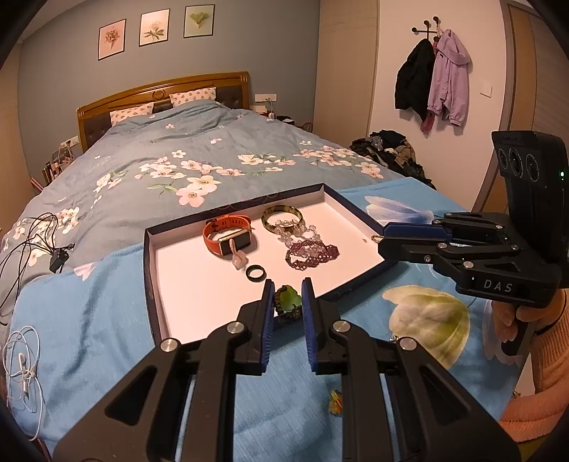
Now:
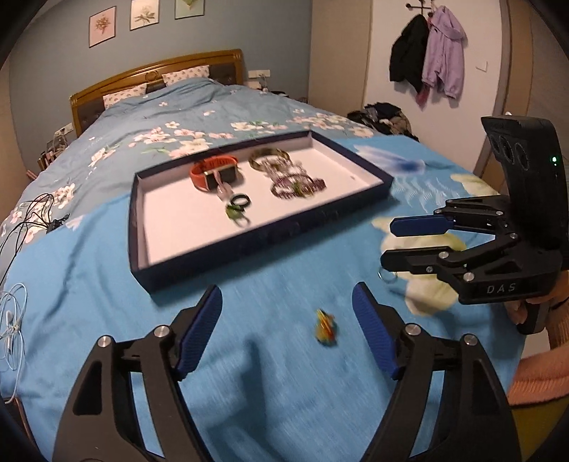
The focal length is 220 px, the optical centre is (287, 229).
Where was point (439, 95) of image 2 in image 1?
[444, 122]
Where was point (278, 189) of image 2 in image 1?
[293, 258]
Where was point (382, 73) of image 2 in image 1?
[388, 99]
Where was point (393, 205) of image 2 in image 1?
[402, 272]
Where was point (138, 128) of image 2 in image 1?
[144, 155]
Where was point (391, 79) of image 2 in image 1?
[397, 106]
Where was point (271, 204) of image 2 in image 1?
[286, 275]
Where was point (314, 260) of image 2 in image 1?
hidden
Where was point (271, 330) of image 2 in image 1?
[289, 404]
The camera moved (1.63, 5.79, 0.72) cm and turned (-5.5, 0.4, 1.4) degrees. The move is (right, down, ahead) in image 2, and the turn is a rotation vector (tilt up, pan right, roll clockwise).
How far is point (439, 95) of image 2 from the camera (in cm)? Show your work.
Same point in image 1: (444, 122)
Lens distortion: too large to triangulate
Estimated depth ≈ 106.0 cm
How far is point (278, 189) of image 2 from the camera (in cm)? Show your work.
Same point in image 1: (293, 258)
Lens distortion: small
Without the rotation = (293, 258) rotated by (5.5, -0.4, -1.4) degrees = (292, 237)
Shift in y = 237 - 189 = 48 px
Pixels from centre = 237 - 229 = 8 px
Depth = (focal length · move down - pixels from centre · move ahead) / shift = (220 · 5.79 - 8 · 0.72) / 48 = (1273.8 - 5.76) / 48 = 1268.04 / 48 = 26.4 cm
